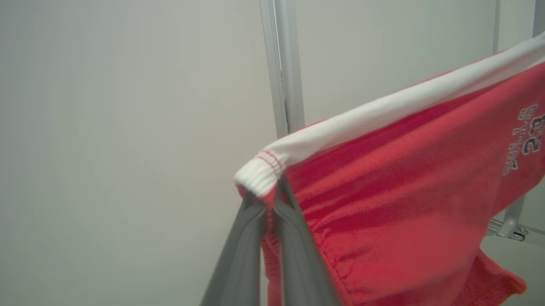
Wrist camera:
Question: Straight-line distance, the spot at pixel <147, 18> to the spot at pixel <174, 176>? In cm, please.
Answer: 23.2

Question: Work out how far the spot at pixel <260, 87> is from the spot at pixel <151, 37>. In cm, please.
Answer: 17.8

Question: Can you measure the spot at pixel <130, 222> to the spot at pixel <96, 61>? In cm, please.
Answer: 23.7

Question: Estimate the camera's range to the spot at pixel <130, 222>. In cm, please.
Answer: 30.9

